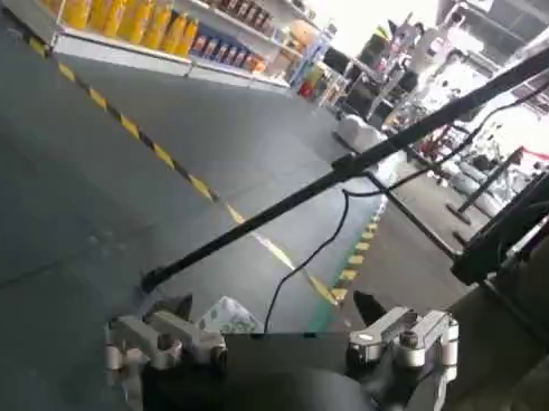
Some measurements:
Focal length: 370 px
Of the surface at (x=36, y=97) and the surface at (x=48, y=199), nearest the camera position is the surface at (x=48, y=199).
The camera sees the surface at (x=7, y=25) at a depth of 138 centimetres.
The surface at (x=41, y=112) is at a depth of 105 centimetres.
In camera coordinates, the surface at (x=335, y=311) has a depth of 110 centimetres.
